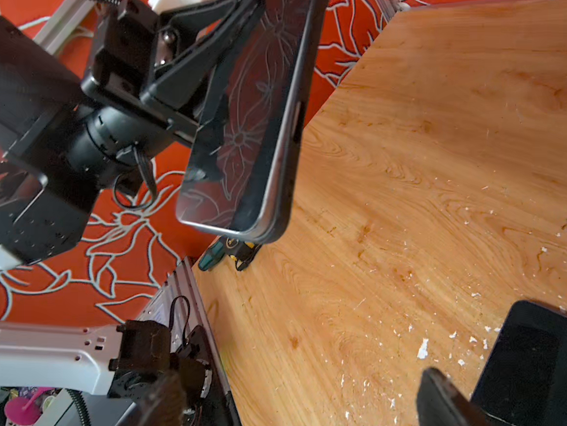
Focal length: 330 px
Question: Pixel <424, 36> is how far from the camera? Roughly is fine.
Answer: 60 cm

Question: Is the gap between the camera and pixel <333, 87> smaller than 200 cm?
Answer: Yes

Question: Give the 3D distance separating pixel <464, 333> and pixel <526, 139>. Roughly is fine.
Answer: 23 cm

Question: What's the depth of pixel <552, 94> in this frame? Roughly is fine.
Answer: 37 cm

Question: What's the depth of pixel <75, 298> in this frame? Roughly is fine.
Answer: 72 cm

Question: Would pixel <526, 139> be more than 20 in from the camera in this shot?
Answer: No

